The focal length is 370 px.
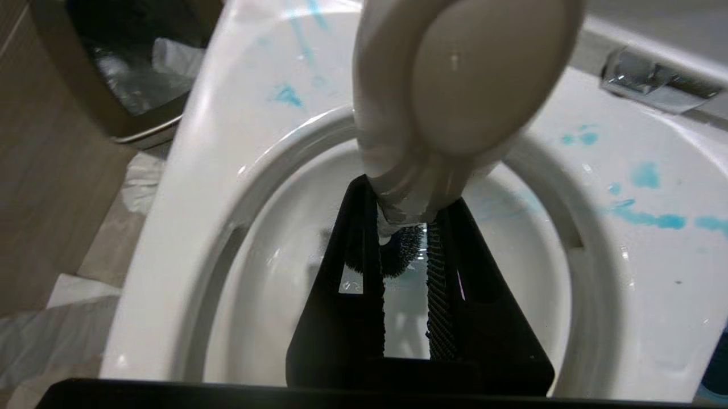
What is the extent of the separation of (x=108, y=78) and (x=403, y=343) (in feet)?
1.422

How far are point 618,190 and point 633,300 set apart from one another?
74 millimetres

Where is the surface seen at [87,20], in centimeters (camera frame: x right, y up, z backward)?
(-31.8, 21.0, -41.4)

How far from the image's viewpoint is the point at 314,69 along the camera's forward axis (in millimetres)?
250

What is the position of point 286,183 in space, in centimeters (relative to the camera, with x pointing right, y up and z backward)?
(-6.4, 1.7, -29.2)

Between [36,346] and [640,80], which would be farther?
[36,346]

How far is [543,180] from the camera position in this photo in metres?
0.277

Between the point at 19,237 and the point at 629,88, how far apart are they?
74.0 centimetres

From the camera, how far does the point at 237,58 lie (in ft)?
0.820

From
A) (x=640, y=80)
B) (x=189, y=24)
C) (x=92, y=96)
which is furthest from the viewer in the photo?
(x=189, y=24)

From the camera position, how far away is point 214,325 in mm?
290

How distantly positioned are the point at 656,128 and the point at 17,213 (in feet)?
2.358

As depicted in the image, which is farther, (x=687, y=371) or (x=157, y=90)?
(x=157, y=90)

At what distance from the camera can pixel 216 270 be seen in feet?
0.881

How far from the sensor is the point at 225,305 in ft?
0.968

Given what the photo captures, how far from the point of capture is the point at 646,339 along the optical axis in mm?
239

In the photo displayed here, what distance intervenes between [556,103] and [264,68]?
0.654ft

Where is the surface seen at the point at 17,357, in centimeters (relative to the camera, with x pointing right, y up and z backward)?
(-45.1, -19.8, -47.0)

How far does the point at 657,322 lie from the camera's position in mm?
240

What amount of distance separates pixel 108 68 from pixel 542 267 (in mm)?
498

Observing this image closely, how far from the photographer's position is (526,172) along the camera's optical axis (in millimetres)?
285

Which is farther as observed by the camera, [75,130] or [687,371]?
[75,130]

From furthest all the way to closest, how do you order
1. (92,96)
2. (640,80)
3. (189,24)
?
(189,24) → (92,96) → (640,80)
